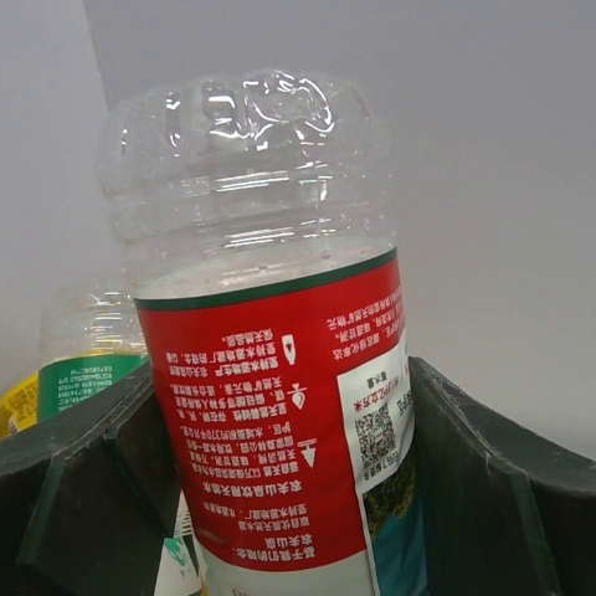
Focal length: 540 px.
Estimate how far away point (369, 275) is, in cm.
9.8
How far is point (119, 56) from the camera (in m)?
0.41
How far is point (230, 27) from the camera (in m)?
0.39
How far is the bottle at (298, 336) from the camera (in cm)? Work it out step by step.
Real size ≈ 4.9 cm
Opposite edges: (150, 354), (403, 324)
Size in the image = √((403 - 150)² + (354 - 324)²) = 255 px
Distance = focal length · real size / size in the image = 540 · 4.9 / 255 = 10.4 cm
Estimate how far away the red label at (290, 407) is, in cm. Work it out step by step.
Real size ≈ 5.2 cm
Opposite edges: (267, 287), (321, 565)
Size in the image = √((321 - 267)² + (565 - 287)²) = 283 px
Distance = focal length · real size / size in the image = 540 · 5.2 / 283 = 9.9 cm
